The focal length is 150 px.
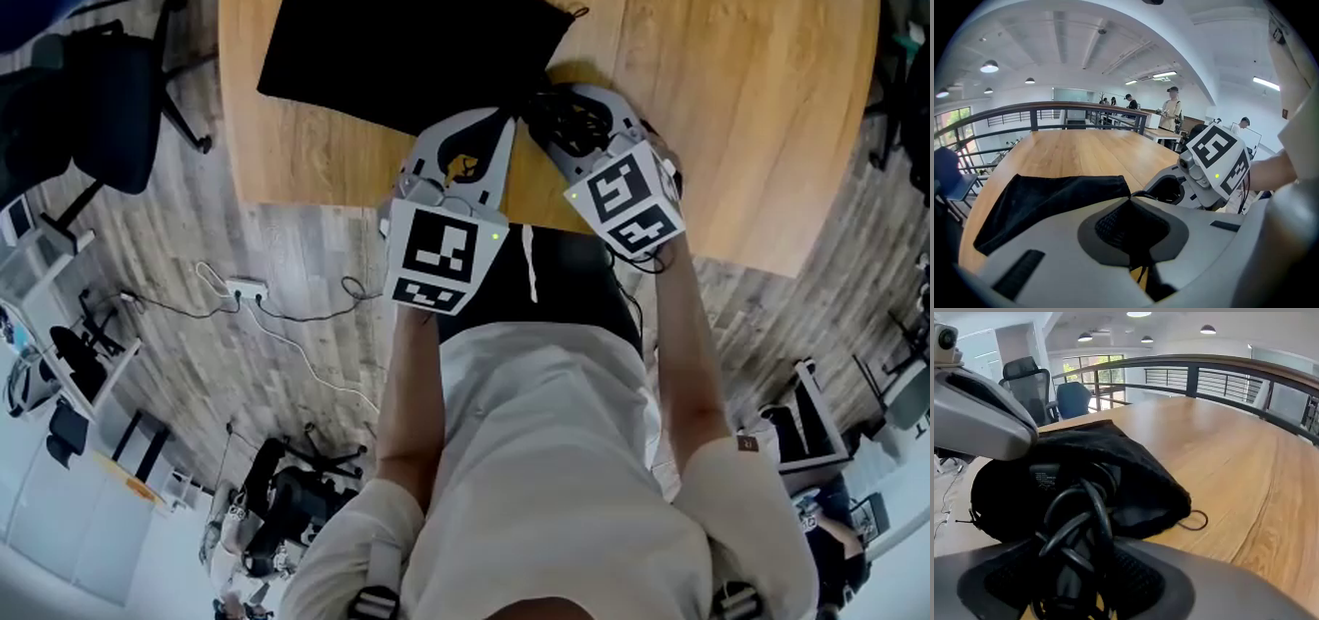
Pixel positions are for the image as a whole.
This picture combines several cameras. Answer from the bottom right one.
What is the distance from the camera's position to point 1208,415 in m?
0.515

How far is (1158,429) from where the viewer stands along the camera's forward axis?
393 mm

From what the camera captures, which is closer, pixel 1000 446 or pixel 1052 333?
pixel 1000 446

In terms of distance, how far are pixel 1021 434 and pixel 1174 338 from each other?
23.320ft

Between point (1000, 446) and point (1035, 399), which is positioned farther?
point (1035, 399)

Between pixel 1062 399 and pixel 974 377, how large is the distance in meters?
1.618

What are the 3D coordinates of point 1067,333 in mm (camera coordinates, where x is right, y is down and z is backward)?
(-1668, -4693, -3836)

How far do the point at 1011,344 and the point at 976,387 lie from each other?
458.8 centimetres

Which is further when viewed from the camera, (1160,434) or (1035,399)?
(1035,399)

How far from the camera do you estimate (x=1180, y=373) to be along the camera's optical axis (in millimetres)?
5538

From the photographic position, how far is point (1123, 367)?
1252mm

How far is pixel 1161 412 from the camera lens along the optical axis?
522mm

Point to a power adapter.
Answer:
(1044,476)

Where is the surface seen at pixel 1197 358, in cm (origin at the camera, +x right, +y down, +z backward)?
(44.0, -58.8, -74.8)

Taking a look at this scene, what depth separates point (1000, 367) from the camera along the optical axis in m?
1.968

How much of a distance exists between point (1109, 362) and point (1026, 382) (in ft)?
2.775

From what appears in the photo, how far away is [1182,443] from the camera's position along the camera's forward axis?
0.332 m

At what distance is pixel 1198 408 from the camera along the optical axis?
586 millimetres
